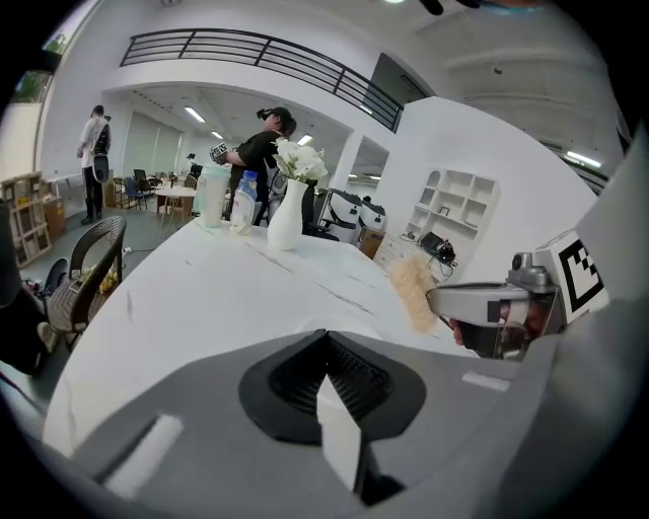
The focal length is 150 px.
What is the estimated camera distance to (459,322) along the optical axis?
0.439ft

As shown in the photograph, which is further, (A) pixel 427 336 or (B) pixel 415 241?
(B) pixel 415 241

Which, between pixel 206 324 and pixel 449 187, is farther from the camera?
pixel 449 187

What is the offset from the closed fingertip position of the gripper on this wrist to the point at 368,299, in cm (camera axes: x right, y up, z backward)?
(10.4, -5.3, -25.0)

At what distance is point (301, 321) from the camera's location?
0.766 feet

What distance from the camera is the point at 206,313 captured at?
7.06 inches

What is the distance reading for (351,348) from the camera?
0.256 ft

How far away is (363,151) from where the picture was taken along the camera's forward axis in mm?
3518

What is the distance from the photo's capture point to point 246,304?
22.5 centimetres

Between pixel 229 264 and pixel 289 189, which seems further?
pixel 289 189

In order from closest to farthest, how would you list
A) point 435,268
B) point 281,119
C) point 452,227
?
point 281,119, point 435,268, point 452,227

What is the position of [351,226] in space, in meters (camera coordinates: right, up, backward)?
(0.457, 0.480, -2.420)

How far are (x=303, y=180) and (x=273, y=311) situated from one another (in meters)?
0.334

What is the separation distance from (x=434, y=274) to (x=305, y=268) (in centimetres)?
161.8

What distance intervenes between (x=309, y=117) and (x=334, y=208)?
2.467 meters

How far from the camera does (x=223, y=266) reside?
290 millimetres

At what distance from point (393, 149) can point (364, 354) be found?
3.902 m

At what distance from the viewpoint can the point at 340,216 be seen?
7.258 ft

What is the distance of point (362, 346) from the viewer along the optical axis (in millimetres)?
79

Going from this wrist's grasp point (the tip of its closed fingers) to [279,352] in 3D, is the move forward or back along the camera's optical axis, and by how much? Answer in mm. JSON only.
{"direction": "back", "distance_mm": 38}

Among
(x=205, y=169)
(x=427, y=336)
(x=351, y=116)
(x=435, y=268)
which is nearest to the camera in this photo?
(x=427, y=336)

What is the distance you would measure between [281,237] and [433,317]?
396 millimetres

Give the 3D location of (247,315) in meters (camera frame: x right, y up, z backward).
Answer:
(-0.112, -0.089, -0.207)

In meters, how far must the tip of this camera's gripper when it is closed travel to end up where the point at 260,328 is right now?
0.138

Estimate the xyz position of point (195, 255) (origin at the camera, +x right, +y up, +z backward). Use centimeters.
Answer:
(-28.1, 0.0, -28.0)

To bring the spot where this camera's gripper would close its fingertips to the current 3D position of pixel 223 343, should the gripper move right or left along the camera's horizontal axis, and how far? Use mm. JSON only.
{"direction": "left", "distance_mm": 130}

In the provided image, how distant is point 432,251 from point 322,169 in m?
1.770
